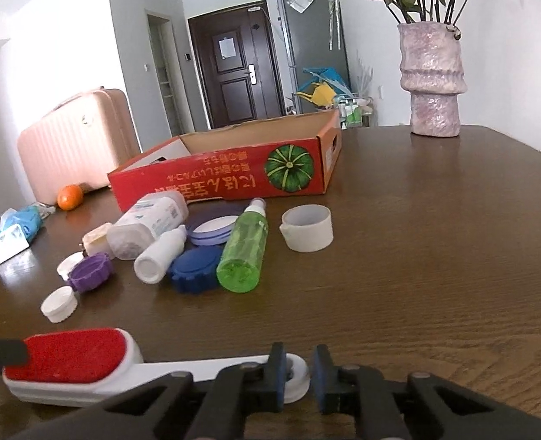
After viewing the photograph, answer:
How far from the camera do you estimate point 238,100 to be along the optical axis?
4.77 meters

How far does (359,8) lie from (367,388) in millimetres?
2497

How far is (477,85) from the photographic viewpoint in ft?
2.25

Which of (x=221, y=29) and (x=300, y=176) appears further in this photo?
(x=221, y=29)

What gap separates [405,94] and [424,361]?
4.965 feet

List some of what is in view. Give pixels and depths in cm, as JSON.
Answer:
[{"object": "red cardboard box", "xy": [228, 170], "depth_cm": 40.2}, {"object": "green spray bottle", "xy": [244, 246], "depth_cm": 25.2}, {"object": "brown table", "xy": [450, 275], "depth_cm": 21.1}, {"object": "white lint brush", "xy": [77, 364], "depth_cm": 14.4}]

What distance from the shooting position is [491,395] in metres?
0.12

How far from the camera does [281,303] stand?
223 mm

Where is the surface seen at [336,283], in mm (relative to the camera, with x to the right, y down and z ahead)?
(49, 47, 231)

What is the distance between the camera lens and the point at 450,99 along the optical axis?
545mm

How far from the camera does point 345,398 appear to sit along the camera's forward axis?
3.17 inches

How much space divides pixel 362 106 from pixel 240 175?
1.87m

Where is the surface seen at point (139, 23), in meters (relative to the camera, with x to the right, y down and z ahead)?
(-1.447, -2.187, 2.825)

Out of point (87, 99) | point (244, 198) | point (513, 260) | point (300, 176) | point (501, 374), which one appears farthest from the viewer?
point (87, 99)

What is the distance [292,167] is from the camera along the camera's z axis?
1.238 feet

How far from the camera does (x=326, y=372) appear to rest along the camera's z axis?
0.10 m

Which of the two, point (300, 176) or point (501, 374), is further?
point (300, 176)

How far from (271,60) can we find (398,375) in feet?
16.36
